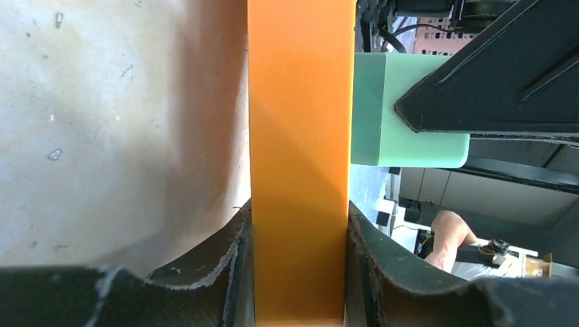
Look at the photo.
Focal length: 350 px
the spot at [442, 99] depth ... 12 cm.
the spot at [419, 102] depth estimate ... 12 cm.
camera depth of the spot at [529, 125] ... 11 cm.
